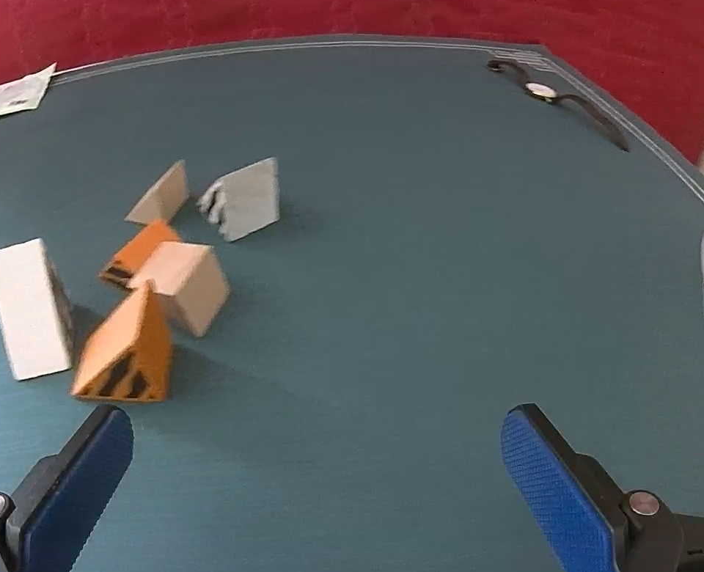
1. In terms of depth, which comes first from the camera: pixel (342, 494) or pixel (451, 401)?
Pixel (342, 494)
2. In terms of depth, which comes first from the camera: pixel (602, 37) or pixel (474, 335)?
Pixel (474, 335)
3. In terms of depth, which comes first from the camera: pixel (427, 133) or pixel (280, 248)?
Pixel (280, 248)
